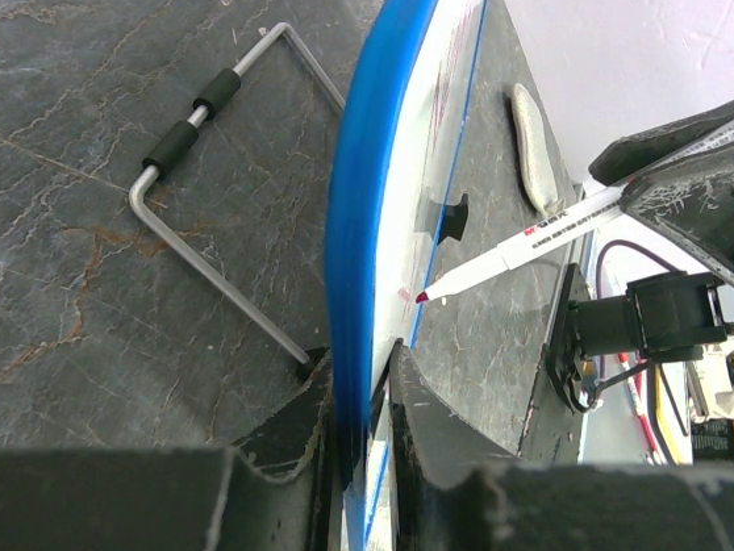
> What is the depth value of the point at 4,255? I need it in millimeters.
about 153 mm
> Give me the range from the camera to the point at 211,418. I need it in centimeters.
about 19.6 cm
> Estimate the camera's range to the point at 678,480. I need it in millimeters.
about 33 mm
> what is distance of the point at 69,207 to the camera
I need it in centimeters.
about 17.2 cm
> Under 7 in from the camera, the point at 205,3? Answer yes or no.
no
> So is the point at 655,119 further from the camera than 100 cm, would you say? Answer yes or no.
no
